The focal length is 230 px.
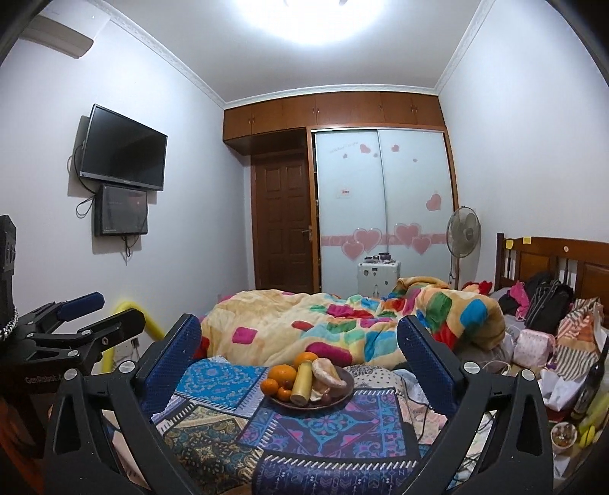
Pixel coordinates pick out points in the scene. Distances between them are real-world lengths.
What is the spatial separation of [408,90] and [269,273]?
9.494 feet

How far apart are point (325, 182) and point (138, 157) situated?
175.0 centimetres

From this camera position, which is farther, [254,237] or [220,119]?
[254,237]

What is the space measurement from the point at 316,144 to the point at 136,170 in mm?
1785

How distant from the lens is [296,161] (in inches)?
115.90

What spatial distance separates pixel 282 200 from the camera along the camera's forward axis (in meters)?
3.022

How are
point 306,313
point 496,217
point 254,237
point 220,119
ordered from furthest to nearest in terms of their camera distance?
point 254,237 > point 220,119 > point 496,217 > point 306,313

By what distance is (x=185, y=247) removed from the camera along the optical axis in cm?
187.8

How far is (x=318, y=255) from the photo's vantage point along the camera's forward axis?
7.760 ft

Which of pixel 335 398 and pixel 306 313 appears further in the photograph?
pixel 306 313

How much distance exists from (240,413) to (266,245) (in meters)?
2.793

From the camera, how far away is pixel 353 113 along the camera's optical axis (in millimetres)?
2149

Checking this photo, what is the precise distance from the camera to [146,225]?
132.2 centimetres

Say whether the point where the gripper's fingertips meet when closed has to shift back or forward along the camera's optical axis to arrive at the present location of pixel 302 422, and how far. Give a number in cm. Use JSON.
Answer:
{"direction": "forward", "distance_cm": 22.0}

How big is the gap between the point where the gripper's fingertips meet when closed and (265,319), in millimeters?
895

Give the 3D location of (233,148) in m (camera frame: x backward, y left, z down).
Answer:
(-2.742, 0.818, -1.339)

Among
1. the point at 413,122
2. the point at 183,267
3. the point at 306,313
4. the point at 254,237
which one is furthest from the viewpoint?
the point at 254,237

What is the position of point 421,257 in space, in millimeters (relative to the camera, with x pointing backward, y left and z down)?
(-2132, -1244, 52)

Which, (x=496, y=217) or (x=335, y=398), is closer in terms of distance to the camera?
(x=335, y=398)

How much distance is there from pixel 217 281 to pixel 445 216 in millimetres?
2474

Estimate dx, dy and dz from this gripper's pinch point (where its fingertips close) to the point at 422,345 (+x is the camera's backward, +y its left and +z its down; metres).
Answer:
(0.039, -0.056, 0.006)

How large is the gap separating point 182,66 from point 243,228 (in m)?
2.159

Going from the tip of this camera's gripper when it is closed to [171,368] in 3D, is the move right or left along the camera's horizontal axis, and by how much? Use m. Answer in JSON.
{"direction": "left", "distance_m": 0.057}

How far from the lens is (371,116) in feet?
6.939

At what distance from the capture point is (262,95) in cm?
229.6

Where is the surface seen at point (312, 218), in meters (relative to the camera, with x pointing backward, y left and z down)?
(-2.334, -0.149, -0.338)

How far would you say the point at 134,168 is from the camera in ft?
3.830
